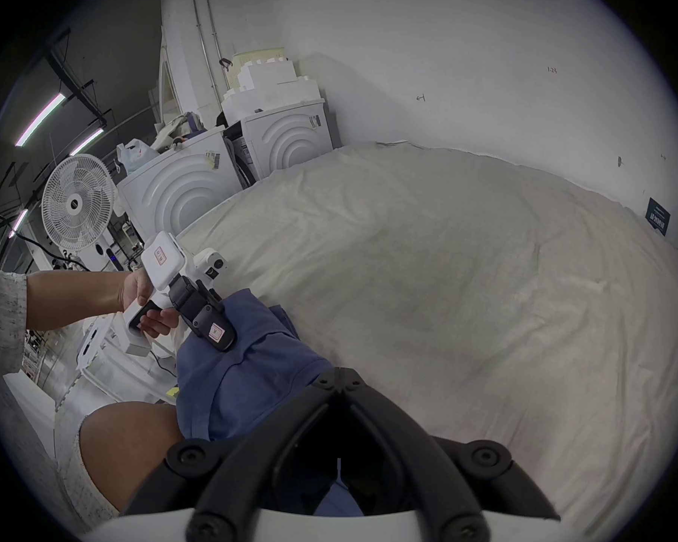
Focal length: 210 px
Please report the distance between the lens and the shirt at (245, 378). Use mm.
Approx. 182mm
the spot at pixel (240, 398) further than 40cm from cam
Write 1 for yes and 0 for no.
0
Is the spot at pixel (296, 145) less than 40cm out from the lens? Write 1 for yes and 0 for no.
0
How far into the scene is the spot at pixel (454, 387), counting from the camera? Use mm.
Approx. 154mm
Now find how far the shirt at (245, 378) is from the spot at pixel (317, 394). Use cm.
Approx. 14.8cm
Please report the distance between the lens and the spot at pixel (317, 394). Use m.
Approx. 0.075m
